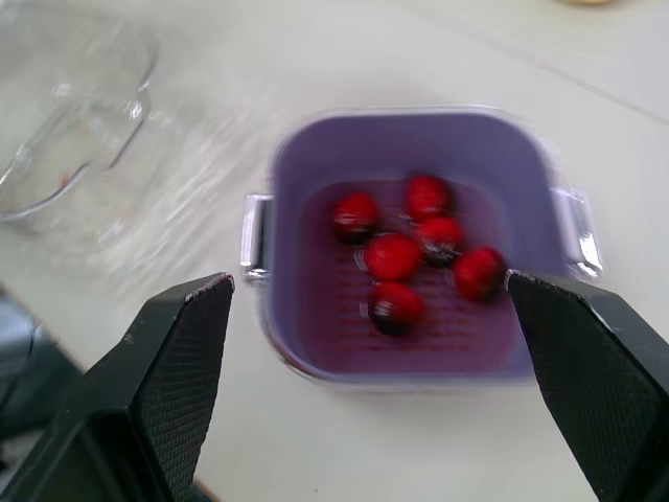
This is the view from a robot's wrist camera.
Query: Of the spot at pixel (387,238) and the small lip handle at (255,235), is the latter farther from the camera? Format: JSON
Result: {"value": false}
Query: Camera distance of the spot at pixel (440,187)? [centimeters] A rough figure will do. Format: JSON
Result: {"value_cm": 25}
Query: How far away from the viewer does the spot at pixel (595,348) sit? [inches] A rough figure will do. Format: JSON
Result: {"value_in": 3}
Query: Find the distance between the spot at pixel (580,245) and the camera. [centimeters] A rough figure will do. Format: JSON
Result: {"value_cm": 19}
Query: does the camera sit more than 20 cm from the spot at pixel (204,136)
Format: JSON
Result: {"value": true}
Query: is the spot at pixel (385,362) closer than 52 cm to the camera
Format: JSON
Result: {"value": true}
